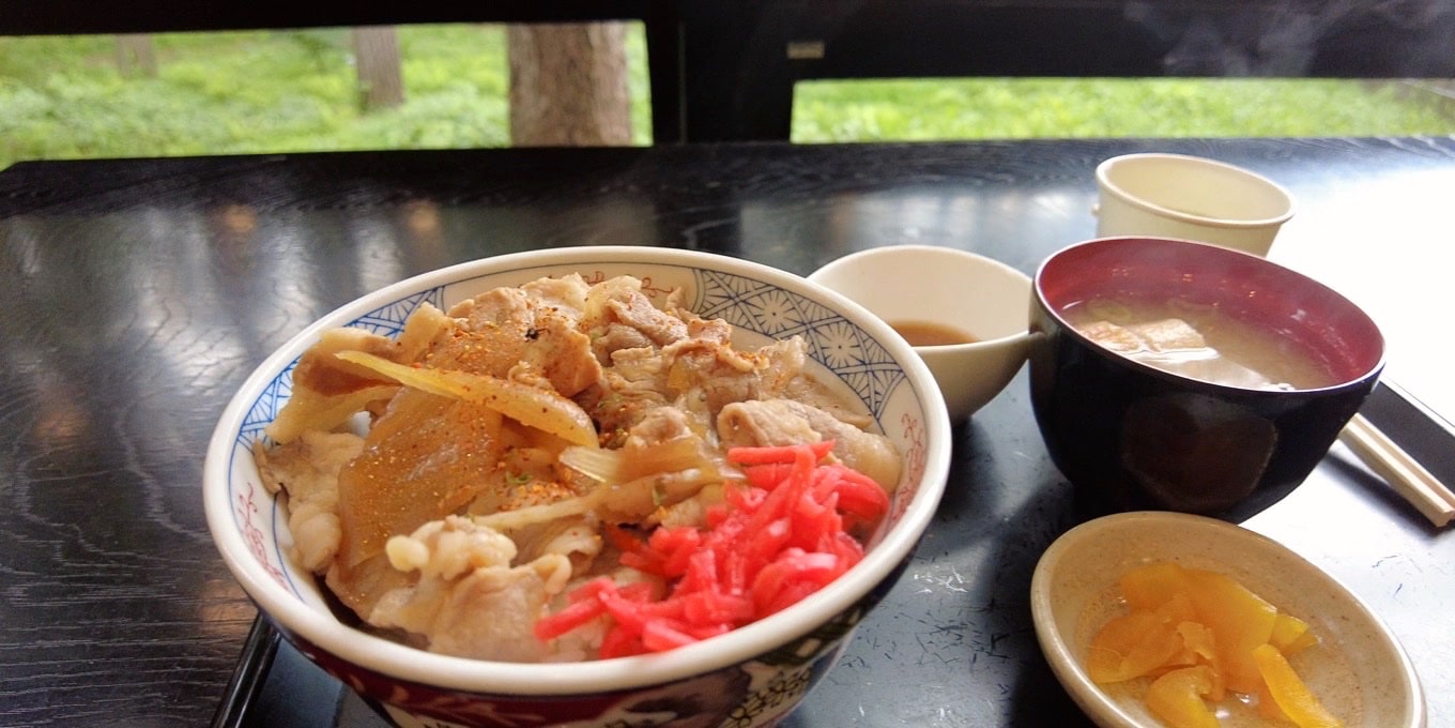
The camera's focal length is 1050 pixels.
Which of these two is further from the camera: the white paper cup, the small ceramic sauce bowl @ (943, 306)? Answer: The white paper cup.
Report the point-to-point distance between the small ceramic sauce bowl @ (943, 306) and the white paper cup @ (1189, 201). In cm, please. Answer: 15.5 cm.
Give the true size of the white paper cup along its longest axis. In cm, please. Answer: 8.3 cm.
